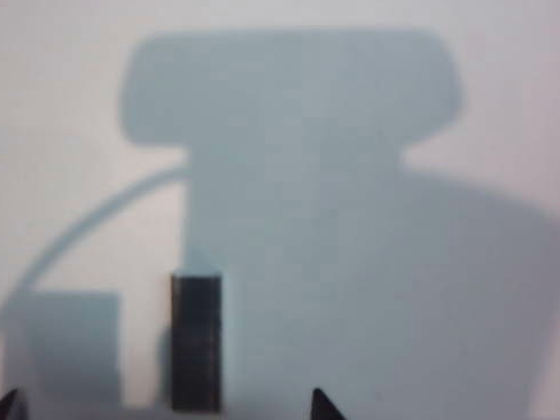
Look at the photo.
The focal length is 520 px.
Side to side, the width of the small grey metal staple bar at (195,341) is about 0.013m.
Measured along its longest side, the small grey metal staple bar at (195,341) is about 0.035m.
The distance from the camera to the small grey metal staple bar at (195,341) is 0.131m.
